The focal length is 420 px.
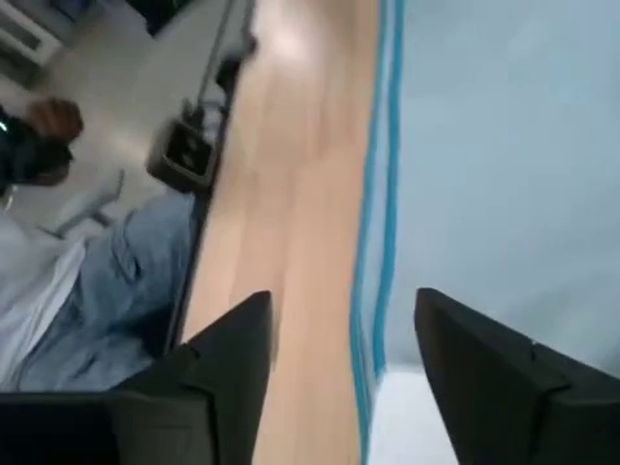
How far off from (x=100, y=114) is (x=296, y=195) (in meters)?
4.436

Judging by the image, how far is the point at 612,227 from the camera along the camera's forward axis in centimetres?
15.0

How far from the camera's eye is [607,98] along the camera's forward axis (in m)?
0.172

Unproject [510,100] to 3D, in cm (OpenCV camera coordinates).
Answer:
(9.7, -6.4, 20.2)

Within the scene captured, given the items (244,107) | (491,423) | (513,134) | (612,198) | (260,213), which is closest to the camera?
(491,423)

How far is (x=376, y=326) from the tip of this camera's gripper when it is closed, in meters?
0.090

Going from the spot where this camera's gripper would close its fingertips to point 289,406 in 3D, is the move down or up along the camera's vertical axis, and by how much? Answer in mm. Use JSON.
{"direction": "down", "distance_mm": 66}

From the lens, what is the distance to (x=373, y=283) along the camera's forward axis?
0.673 feet

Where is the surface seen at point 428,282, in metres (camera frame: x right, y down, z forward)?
(0.052, 0.022, 0.186)

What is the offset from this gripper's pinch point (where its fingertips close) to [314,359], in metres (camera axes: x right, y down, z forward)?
(-0.006, 0.044, 0.098)

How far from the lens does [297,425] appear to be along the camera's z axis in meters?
0.196

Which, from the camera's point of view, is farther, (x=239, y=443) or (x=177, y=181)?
(x=177, y=181)

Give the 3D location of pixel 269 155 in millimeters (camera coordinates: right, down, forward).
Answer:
(-31, -58, 316)

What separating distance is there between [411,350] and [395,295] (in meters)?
0.027

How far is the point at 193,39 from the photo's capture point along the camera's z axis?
3.258 meters

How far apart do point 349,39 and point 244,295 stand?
0.207 meters

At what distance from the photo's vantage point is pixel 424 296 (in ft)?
0.335

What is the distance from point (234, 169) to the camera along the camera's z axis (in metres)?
0.340

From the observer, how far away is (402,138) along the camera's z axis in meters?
0.237

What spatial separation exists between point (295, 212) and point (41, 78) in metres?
5.457

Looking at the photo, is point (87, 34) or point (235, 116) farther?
point (87, 34)

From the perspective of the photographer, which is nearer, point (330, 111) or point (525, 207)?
point (525, 207)

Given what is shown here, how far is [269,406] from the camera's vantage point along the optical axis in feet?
0.695

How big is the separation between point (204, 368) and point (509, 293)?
0.136 meters

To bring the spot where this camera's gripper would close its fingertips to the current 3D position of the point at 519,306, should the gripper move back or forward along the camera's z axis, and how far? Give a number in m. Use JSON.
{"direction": "forward", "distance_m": 0.049}

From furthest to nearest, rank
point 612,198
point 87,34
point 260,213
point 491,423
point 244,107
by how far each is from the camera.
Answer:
point 87,34 → point 244,107 → point 260,213 → point 612,198 → point 491,423

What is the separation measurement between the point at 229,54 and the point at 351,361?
36.6 centimetres
